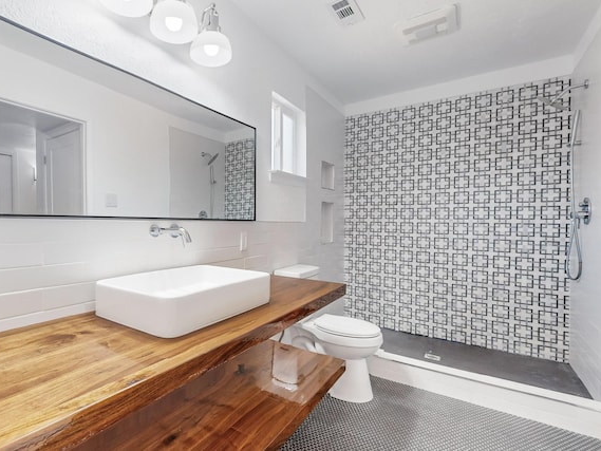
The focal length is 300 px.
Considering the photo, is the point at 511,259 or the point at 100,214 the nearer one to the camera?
the point at 100,214

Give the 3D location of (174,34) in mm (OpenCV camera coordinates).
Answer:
(-531, -812, 1300)

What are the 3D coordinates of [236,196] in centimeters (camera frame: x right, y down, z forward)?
(-38, -17, 181)

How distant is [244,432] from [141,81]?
1.45 meters

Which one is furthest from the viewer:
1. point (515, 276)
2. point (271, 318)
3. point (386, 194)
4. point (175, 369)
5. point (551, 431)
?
point (386, 194)

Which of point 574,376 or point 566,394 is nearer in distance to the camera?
point 566,394

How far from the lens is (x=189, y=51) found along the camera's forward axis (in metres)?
1.49

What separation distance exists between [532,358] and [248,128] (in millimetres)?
2746

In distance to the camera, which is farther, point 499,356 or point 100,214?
point 499,356

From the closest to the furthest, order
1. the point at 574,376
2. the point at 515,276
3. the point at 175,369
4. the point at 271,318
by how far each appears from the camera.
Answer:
the point at 175,369 < the point at 271,318 < the point at 574,376 < the point at 515,276

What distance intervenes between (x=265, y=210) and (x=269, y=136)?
1.68 feet

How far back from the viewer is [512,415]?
1754mm

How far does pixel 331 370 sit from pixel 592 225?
188 centimetres

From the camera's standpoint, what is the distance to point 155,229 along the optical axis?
1.37 m

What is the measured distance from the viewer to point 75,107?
113 centimetres

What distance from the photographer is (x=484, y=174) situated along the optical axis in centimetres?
257

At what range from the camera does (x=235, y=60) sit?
1.81 meters

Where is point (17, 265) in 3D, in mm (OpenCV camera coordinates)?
(-895, 127, 986)

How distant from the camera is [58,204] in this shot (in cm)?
107

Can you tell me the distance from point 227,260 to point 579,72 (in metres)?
2.77

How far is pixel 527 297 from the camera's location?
94.4 inches

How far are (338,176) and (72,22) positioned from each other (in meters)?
2.37

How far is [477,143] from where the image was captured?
2592 millimetres
